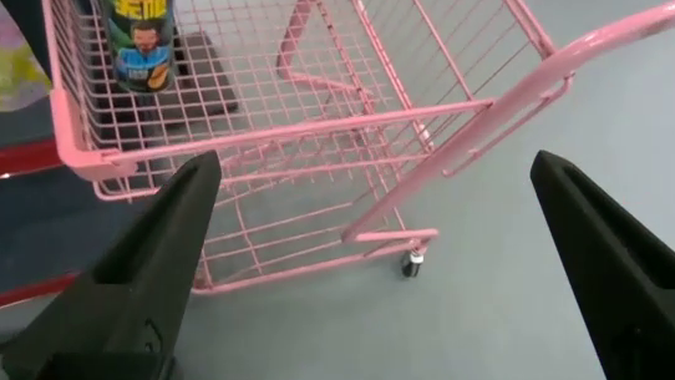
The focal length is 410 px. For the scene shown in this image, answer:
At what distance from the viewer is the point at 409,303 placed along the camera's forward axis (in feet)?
3.46

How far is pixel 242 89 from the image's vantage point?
123.3 centimetres

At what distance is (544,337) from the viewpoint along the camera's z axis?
3.559 feet

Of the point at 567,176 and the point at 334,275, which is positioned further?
the point at 334,275

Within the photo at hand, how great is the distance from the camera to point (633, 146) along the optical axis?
1.44 metres

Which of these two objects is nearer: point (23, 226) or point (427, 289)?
point (23, 226)

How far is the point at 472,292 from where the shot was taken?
3.603 ft

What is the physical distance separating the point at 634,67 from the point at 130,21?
6.036 feet

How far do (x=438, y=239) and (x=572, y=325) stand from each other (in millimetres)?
424

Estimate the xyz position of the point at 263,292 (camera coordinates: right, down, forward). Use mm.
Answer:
(-178, 248, 1000)

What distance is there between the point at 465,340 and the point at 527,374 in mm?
177

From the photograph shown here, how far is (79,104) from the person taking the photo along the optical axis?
37.2cm

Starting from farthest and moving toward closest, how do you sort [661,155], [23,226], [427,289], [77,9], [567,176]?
[661,155] > [427,289] > [23,226] > [77,9] > [567,176]

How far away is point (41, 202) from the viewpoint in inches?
35.23

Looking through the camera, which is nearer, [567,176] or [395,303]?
[567,176]

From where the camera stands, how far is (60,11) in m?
0.41

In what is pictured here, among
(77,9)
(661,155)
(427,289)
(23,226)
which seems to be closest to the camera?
(77,9)

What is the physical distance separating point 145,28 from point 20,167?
0.32 meters

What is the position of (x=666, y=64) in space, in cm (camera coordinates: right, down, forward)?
(133.5, -51.1, 163.0)

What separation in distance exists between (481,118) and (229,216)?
0.73 meters

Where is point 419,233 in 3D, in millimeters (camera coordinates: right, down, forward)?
(174, 94, 871)

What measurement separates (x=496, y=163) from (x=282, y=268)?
0.74 m

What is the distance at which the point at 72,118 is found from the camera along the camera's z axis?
1.126 ft
